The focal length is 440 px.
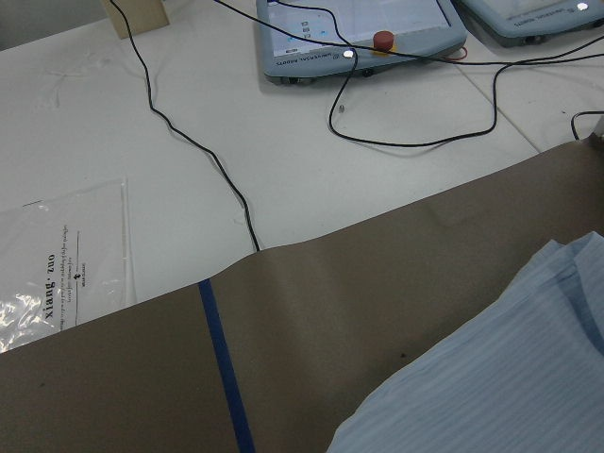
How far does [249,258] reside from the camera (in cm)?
35.8

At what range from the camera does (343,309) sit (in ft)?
1.09

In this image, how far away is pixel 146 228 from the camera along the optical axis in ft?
1.74

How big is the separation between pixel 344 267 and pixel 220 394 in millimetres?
132

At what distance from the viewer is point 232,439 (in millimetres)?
288

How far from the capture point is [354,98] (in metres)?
0.62

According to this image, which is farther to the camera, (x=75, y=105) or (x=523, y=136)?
(x=75, y=105)

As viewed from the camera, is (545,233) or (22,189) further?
(22,189)

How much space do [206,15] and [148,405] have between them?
703mm

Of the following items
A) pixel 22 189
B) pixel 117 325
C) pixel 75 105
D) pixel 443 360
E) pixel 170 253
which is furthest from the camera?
pixel 75 105

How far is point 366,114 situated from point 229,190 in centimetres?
21.4

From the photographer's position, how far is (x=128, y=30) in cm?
76.1

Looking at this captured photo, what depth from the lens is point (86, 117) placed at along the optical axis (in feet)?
2.18

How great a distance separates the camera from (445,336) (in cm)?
31.5

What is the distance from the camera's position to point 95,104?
68.1 centimetres

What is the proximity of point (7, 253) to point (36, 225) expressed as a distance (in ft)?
0.15

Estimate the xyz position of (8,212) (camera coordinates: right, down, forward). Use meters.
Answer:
(-0.381, -0.021, 0.568)

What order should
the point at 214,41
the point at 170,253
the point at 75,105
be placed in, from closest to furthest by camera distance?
the point at 170,253
the point at 75,105
the point at 214,41

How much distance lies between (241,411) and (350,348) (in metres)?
0.09

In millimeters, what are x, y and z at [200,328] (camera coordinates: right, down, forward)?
(-78, 76, 335)

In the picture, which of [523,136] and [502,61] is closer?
[523,136]

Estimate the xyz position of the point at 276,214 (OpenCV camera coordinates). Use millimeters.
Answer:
(-31, -17, 522)

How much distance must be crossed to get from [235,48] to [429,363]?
610 millimetres
